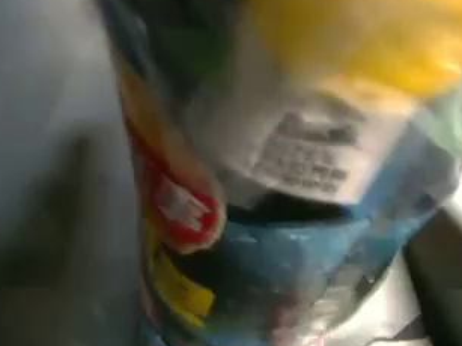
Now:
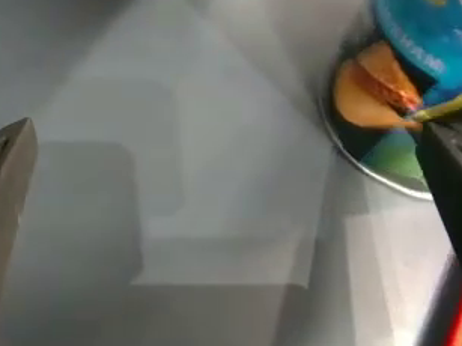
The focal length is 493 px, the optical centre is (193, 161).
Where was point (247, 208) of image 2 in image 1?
out of view
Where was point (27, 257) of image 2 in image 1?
out of view
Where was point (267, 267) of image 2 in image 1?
out of view
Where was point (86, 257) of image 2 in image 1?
out of view
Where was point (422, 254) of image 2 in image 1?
out of view
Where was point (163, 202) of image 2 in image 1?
out of view
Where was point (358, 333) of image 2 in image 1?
out of view
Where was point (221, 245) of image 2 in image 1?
out of view
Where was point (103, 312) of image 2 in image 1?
out of view
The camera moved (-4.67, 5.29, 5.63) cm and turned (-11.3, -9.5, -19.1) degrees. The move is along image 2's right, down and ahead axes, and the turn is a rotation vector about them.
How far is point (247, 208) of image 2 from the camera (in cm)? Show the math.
Same point in image 1: out of view, so can't triangulate
Depth ~ 14.7 cm
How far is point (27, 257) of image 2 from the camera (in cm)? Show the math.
Same point in image 1: out of view, so can't triangulate
Depth ~ 14.0 cm
